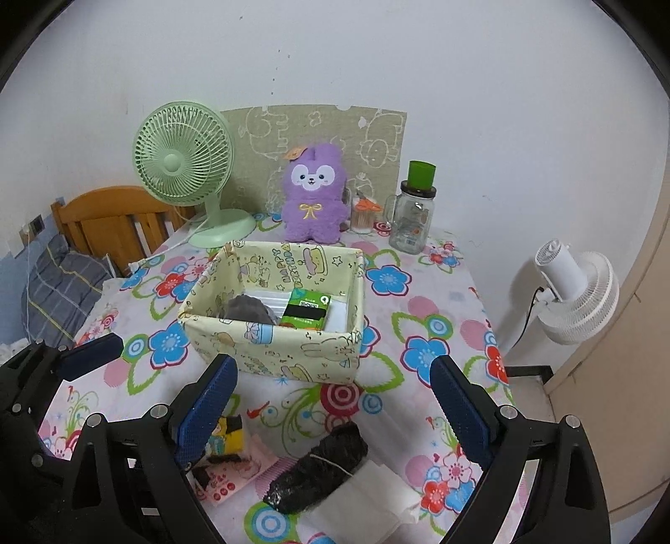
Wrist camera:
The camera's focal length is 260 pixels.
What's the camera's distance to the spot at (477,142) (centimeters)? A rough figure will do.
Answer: 47 cm
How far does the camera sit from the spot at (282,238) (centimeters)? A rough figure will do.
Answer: 56 cm
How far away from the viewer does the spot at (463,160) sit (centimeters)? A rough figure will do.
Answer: 50 cm
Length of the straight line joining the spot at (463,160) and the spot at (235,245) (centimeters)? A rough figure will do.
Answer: 53 cm
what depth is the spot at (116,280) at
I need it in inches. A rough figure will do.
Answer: 23 in
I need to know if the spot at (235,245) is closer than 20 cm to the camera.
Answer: no
